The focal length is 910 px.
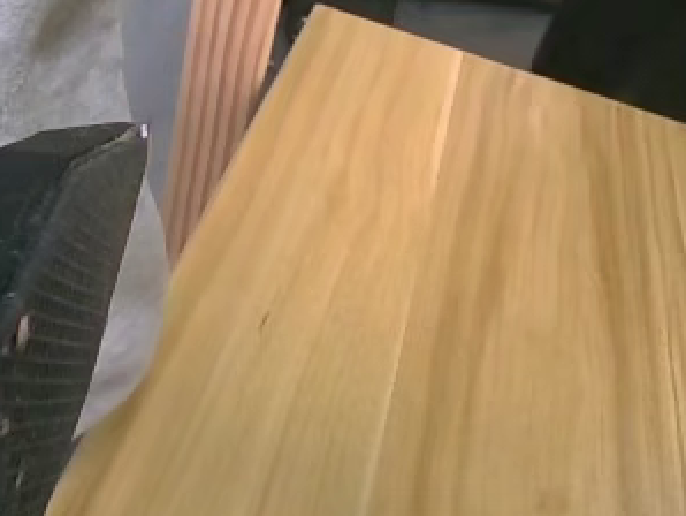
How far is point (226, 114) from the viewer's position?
538 millimetres

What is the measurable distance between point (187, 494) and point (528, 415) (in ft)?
0.449

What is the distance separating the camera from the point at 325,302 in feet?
1.246

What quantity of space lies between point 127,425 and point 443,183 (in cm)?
21.2

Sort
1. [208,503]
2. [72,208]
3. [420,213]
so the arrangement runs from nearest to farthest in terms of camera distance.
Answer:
[72,208] < [208,503] < [420,213]

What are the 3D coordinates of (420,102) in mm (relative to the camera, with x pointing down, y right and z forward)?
(-88, 44, 510)

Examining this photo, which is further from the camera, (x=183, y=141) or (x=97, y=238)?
(x=183, y=141)

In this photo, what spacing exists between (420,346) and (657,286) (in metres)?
0.139

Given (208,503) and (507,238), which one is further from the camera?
(507,238)

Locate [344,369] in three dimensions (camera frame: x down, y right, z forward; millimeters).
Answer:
(42, 1, 357)

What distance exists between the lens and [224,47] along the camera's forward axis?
0.506m

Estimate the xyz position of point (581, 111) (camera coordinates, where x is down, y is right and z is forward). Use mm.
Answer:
(-89, 146, 545)

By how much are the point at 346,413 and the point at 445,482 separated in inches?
1.69

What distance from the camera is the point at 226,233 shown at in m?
0.395

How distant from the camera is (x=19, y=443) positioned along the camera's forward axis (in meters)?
0.072

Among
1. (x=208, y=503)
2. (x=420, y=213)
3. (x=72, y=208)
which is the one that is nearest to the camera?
(x=72, y=208)

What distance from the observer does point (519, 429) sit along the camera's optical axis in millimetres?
358

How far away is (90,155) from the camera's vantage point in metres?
0.086

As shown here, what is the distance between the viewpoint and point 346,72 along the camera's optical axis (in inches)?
20.28

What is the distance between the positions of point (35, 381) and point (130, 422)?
0.250 metres

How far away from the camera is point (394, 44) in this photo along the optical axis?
551mm

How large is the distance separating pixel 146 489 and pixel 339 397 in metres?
0.079

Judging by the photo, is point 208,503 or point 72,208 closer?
point 72,208
